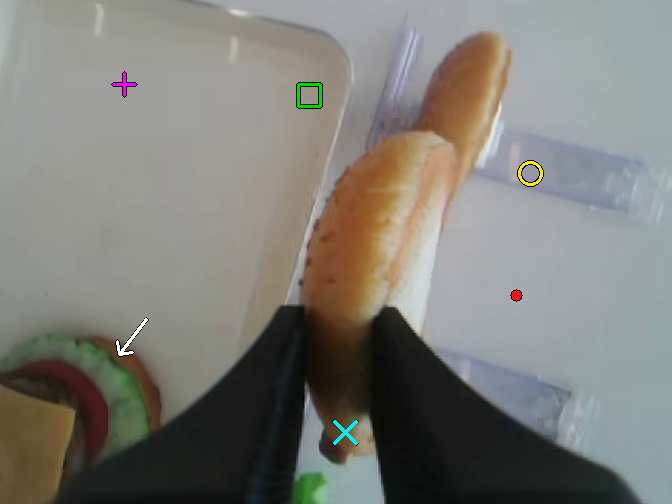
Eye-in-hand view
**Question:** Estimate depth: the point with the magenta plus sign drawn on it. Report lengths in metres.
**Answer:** Around 0.345 m

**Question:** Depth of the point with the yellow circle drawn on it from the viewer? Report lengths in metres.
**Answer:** Around 0.318 m

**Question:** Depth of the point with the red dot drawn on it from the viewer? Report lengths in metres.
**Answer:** Around 0.321 m

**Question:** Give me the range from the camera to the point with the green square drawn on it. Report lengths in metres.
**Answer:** Around 0.332 m

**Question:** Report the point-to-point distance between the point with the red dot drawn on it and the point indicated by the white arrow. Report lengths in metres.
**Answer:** Around 0.256 m

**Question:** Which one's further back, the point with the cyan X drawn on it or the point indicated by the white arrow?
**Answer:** The point indicated by the white arrow

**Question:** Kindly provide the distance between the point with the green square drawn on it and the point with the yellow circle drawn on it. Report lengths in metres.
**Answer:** Around 0.148 m

